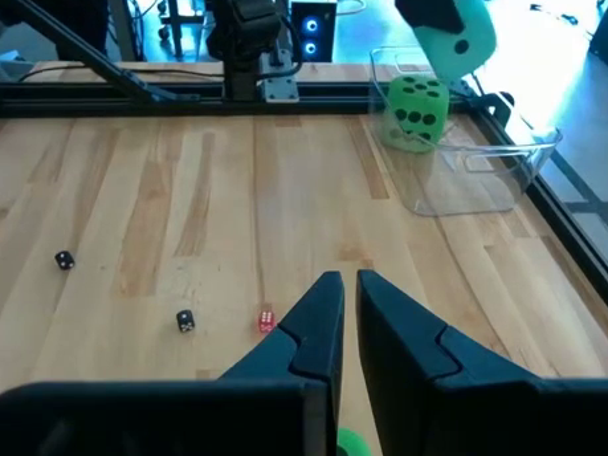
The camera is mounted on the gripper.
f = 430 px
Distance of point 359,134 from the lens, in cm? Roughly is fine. Close to 64 cm.
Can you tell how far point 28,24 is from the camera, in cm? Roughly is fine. Point 28,24 sits about 54 cm away.
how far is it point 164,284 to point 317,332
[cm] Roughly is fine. That's roughly 38 cm.
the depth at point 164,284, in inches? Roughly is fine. Close to 17 in.
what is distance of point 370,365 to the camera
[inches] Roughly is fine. I'd estimate 4 in.
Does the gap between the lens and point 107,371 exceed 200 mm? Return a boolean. true
